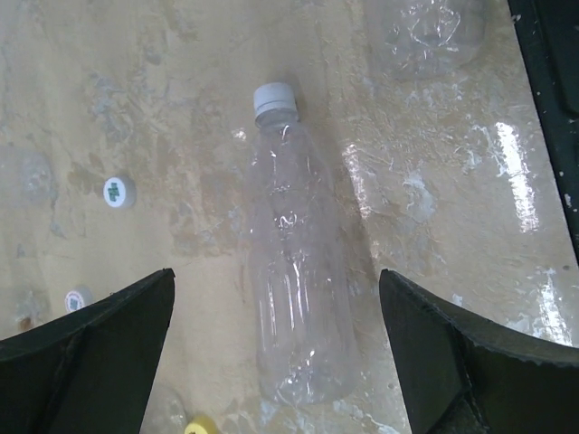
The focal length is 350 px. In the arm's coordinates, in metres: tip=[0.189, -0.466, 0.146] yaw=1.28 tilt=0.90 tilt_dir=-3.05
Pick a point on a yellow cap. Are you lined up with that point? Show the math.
Yellow cap: at (200, 420)
Spot straight below the gripper: (353, 248)
Offset right in the picture ≈ -0.138 m
Offset up in the picture ≈ -0.163 m
Picture right, in the arm's axes = (cos(yaw), sin(yaw)) = (cos(1.28), sin(1.28)) = (0.287, 0.958)
Picture up, in the arm's axes = (-sin(yaw), cos(yaw)) = (-0.958, 0.287)
Move = offset right × picture right + offset up × picture up = -0.138 × (0.287, 0.958) + (-0.163) × (-0.958, 0.287) = (0.117, -0.179) m
New position = tip + move = (0.189, -0.466) + (0.117, -0.179) = (0.306, -0.645) m
Length of the move = √(0.117² + (-0.179)²) = 0.214 m
Lined up (within 0.02 m)? 0.214 ≥ 0.02, so no
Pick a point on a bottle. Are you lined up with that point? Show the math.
Bottle: at (419, 38)
Spot straight below the gripper: (353, 248)
Offset right in the picture ≈ 0.049 m
Offset up in the picture ≈ 0.122 m
Picture right, in the arm's axes = (cos(yaw), sin(yaw)) = (cos(1.28), sin(1.28)) = (0.287, 0.958)
Picture up, in the arm's axes = (-sin(yaw), cos(yaw)) = (-0.958, 0.287)
Move = offset right × picture right + offset up × picture up = 0.049 × (0.287, 0.958) + 0.122 × (-0.958, 0.287) = (-0.103, 0.082) m
New position = tip + move = (0.189, -0.466) + (-0.103, 0.082) = (0.086, -0.384) m
Length of the move = √((-0.103)² + 0.082²) = 0.132 m
Lined up (within 0.02 m)? 0.132 ≥ 0.02, so no
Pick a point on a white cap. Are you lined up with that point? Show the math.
White cap: at (274, 95)
Spot straight below the gripper: (353, 248)
Offset right in the picture ≈ -0.048 m
Offset up in the picture ≈ 0.109 m
Picture right, in the arm's axes = (cos(yaw), sin(yaw)) = (cos(1.28), sin(1.28)) = (0.287, 0.958)
Picture up, in the arm's axes = (-sin(yaw), cos(yaw)) = (-0.958, 0.287)
Move = offset right × picture right + offset up × picture up = -0.048 × (0.287, 0.958) + 0.109 × (-0.958, 0.287) = (-0.118, -0.015) m
New position = tip + move = (0.189, -0.466) + (-0.118, -0.015) = (0.071, -0.481) m
Length of the move = √((-0.118)² + (-0.015)²) = 0.119 m
Lined up (within 0.02 m)? 0.119 ≥ 0.02, so no
